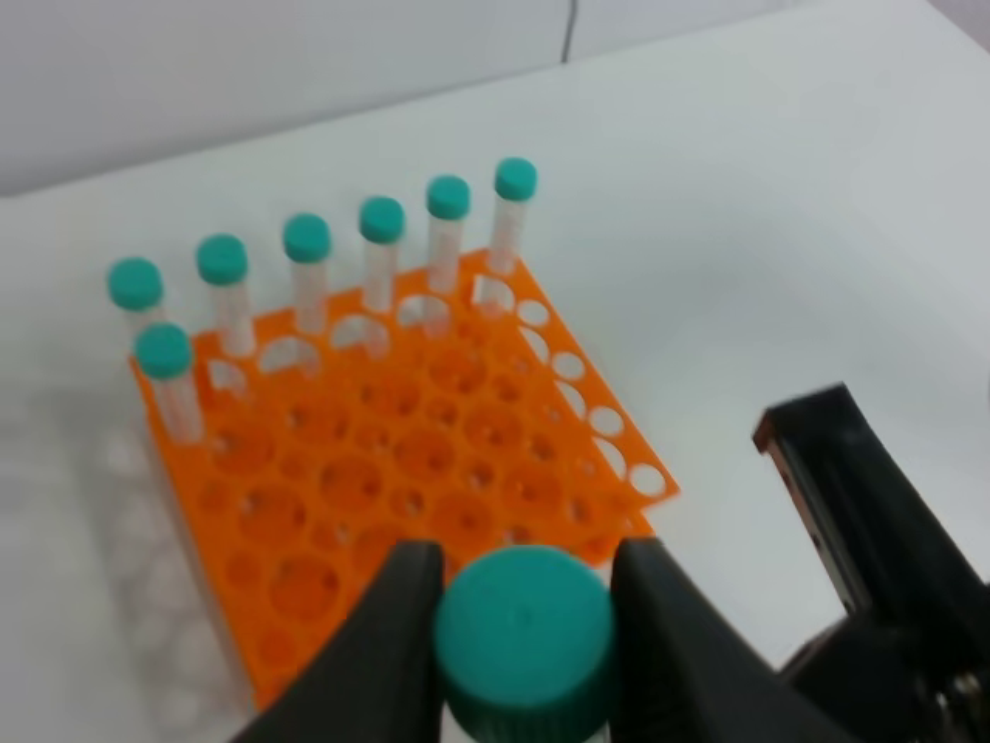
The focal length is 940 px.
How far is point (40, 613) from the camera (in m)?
0.404
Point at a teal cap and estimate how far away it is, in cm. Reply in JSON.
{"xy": [523, 630], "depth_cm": 10.4}
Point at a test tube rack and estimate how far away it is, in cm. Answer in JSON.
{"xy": [480, 440], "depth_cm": 44.7}
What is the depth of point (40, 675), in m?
0.389
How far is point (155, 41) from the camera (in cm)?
50.2
